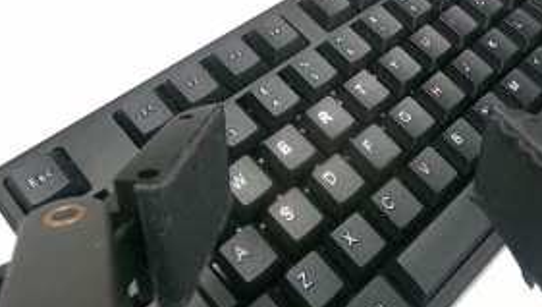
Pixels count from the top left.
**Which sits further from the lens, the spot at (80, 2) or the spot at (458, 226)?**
spot at (80, 2)

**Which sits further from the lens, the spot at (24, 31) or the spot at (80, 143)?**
spot at (24, 31)

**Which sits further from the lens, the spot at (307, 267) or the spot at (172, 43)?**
spot at (172, 43)

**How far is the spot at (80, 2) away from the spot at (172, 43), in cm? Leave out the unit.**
4.6

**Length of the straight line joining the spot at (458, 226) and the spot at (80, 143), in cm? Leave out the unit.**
12.7

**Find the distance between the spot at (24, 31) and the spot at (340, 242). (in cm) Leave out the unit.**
15.7

